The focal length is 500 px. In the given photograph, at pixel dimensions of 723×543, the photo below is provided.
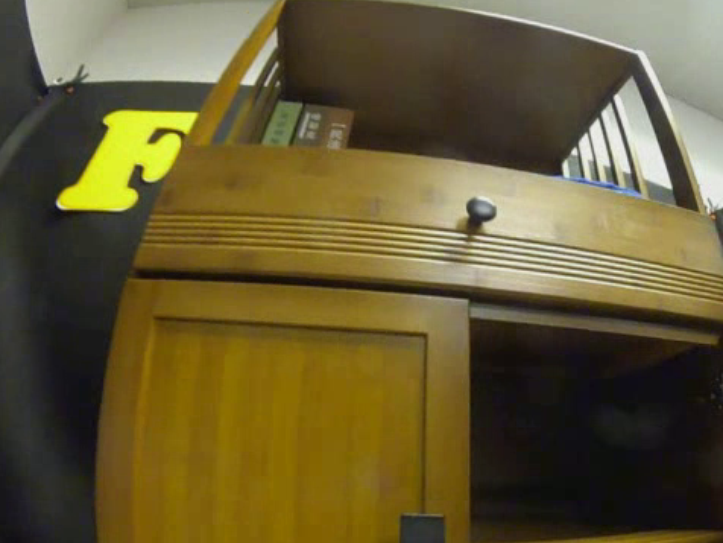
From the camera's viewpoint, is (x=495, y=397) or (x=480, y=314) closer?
(x=480, y=314)

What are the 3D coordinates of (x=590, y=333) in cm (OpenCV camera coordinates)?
(19.7, 5.6, 38.4)

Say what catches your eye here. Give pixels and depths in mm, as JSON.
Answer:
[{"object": "small round knob", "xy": [480, 210], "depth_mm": 393}]

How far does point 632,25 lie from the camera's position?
74.01 inches

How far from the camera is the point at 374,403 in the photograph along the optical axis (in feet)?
1.076

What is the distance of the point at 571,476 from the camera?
2.082ft

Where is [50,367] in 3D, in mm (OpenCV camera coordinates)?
(-567, 150, 732)

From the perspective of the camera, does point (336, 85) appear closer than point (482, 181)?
No

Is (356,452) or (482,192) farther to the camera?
(482,192)

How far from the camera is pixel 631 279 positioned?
1.262 ft

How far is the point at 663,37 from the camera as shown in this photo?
73.52 inches

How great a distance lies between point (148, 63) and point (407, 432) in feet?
6.680

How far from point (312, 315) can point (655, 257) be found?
0.319 meters

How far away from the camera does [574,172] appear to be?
3.104 ft

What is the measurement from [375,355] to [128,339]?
190 millimetres

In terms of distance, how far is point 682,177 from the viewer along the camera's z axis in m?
0.510

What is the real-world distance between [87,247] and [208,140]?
0.507 meters

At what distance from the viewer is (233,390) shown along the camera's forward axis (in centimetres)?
32.9
